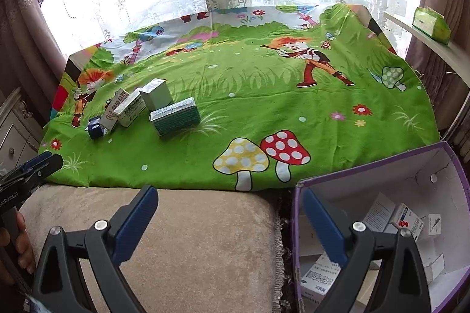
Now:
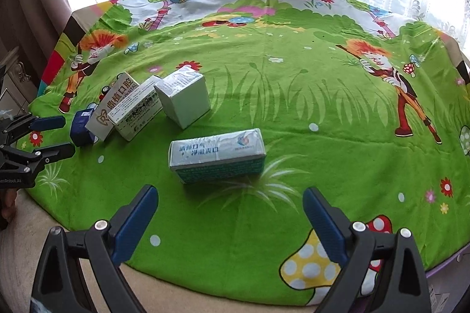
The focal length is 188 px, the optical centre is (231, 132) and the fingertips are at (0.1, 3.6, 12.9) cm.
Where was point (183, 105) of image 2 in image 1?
[156, 97]
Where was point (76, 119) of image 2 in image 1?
[90, 123]
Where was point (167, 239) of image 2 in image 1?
[151, 164]
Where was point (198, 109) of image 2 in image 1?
[165, 100]
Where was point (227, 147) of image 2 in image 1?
[177, 107]
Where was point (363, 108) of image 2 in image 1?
[271, 78]
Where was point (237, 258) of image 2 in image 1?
[188, 163]
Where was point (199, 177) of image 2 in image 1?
[166, 127]
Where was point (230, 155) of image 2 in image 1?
[179, 109]
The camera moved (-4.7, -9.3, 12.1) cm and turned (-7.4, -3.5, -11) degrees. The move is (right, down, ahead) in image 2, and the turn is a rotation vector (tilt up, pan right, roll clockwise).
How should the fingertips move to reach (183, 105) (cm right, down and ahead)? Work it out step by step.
Same point in image 1: (156, 97)
Lens distortion: too large to triangulate
Estimated depth ≈ 17.0 cm
Right of the camera = (x - centre x) * depth / focal length = (183 - 231) * 17.0 / 188 = -4.3 cm
Down from the camera = (y - centre y) * depth / focal length = (105 - 132) * 17.0 / 188 = -2.4 cm
From the fingertips = (right, down, depth) - fingertips = (-4.3, -2.4, 17.0) - (0.1, 3.6, 12.9) = (-4.4, -6.0, 4.1) cm
Would the fingertips close on that exact spot? no
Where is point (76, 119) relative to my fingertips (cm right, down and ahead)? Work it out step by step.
Same point in image 1: (90, 123)
Lens distortion: too large to triangulate
Estimated depth ≈ 18.0 cm
Right of the camera ≈ -19.9 cm
Down from the camera ≈ -1.7 cm
From the fingertips = (right, down, depth) - fingertips = (-19.9, -1.7, 18.0) - (0.1, 3.6, 12.9) = (-20.0, -5.3, 5.1) cm
Would the fingertips close on that exact spot? no
